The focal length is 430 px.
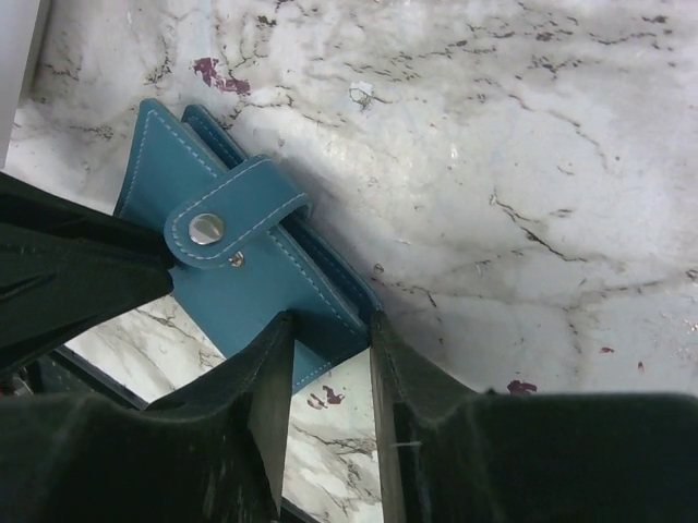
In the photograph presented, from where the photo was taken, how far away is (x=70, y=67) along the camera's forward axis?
0.599 feet

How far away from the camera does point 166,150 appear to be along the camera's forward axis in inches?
5.46

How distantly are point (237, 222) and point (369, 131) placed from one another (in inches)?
1.88

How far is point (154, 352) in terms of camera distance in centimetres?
24.3

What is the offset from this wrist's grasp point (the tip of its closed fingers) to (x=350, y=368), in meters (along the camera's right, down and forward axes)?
(0.005, 0.022, 0.022)

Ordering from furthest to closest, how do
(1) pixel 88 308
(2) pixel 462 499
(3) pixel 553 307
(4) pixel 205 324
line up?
(4) pixel 205 324
(1) pixel 88 308
(3) pixel 553 307
(2) pixel 462 499

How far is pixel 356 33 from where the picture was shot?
11.9 cm

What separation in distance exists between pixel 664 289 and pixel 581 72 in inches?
2.26

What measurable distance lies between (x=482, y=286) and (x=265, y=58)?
99mm

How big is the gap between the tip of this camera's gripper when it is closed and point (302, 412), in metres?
0.071

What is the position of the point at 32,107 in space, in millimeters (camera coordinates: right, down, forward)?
(-157, -77, 207)

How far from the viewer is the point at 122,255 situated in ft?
0.475

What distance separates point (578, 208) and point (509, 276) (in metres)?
0.027

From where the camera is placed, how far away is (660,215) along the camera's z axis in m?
0.101

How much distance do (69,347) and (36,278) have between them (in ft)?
0.662

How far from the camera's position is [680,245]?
0.101 metres

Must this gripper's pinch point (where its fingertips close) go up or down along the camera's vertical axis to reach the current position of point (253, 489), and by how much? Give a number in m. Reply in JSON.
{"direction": "down", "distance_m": 0.020}

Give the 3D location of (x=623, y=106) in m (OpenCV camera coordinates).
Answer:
(0.062, -0.036, 0.096)

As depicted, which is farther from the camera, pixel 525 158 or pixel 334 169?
pixel 334 169

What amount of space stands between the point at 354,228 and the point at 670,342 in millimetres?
95

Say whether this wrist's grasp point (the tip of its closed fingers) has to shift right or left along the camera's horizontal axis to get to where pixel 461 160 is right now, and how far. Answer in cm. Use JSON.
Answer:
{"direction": "right", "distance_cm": 3.6}

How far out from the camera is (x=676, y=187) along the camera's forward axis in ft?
0.320

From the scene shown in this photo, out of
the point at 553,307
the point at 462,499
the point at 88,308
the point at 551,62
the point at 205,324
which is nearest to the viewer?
the point at 462,499

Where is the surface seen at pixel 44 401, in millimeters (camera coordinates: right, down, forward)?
(-25, 11, 34)

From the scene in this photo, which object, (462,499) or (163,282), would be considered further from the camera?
(163,282)

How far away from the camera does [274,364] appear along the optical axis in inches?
3.77
